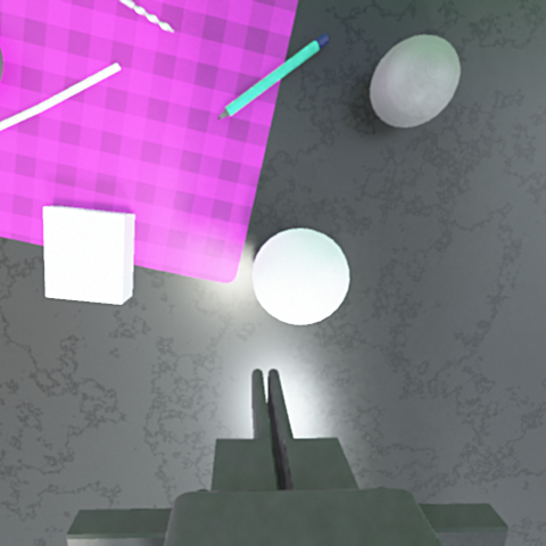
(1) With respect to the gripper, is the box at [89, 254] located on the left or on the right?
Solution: left
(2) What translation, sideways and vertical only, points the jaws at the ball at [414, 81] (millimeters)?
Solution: 104 to the right / 150 up
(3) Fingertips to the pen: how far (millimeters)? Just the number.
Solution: 230
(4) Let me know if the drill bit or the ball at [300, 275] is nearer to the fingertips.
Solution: ball
